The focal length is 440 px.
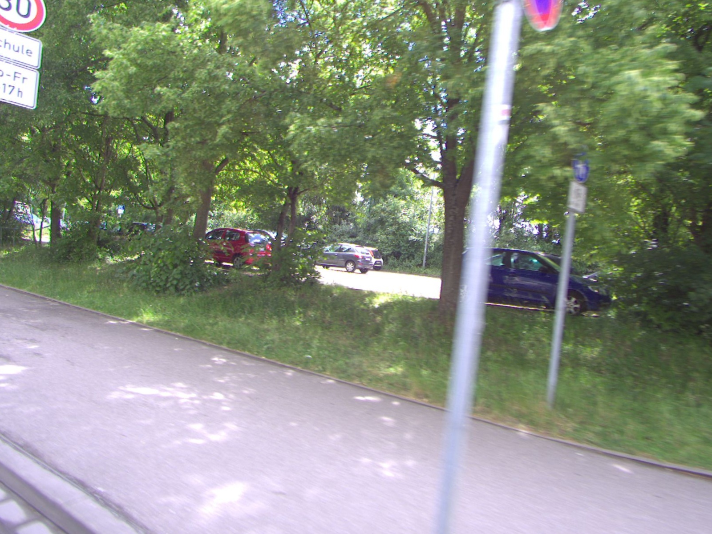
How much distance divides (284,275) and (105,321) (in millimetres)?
4964

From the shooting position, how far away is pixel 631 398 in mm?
5623

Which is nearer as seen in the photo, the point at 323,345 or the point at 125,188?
the point at 323,345

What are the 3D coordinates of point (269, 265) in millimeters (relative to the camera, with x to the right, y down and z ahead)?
(-2432, -44, 12250)

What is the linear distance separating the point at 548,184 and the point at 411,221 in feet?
88.4

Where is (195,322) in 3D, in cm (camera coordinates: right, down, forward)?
(-284, 94, 771)

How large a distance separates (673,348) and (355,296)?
19.6 ft

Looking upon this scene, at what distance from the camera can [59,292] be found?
33.0ft

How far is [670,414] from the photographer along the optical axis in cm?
495

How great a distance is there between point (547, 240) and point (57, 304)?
2681 centimetres

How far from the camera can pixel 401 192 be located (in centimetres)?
3256

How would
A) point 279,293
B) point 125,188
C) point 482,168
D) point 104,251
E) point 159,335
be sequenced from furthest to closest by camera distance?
point 104,251, point 125,188, point 279,293, point 159,335, point 482,168

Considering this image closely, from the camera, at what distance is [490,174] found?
71.6 inches

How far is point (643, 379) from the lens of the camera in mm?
6492

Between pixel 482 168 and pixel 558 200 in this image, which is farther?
pixel 558 200

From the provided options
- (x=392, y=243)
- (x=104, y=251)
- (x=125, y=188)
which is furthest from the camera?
(x=392, y=243)

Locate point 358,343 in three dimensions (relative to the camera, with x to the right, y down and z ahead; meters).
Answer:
(0.05, 1.35, 7.95)

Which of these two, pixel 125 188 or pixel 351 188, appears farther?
pixel 125 188

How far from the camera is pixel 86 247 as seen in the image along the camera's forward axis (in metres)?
15.6

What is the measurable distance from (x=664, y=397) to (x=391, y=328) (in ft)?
14.4

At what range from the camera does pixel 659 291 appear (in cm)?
769

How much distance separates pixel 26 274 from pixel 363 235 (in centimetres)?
2272

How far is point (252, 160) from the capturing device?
9.21 metres
